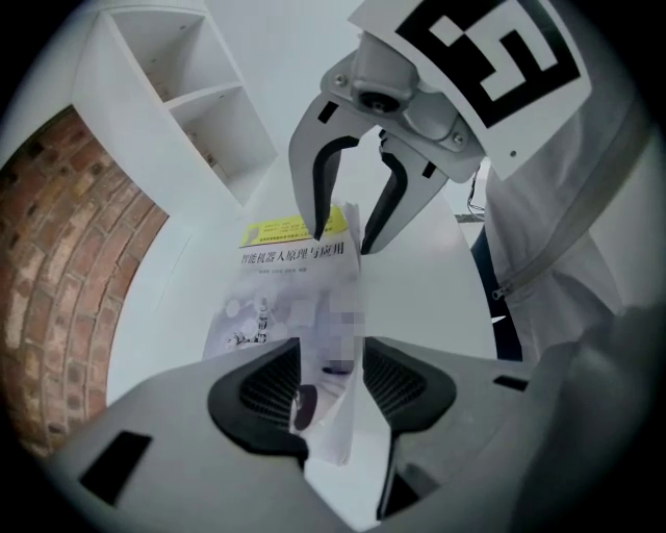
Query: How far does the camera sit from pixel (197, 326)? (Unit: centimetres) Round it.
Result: It's about 17 centimetres away.
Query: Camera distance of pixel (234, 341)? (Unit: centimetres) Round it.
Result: I'd say 14 centimetres.
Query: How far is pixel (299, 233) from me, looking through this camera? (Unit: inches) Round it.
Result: Maybe 8 inches.
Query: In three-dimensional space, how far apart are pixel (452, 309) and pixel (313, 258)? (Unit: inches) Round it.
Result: It comes to 6 inches.
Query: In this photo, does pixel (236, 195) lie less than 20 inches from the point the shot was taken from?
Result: Yep
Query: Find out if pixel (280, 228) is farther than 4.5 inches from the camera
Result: Yep
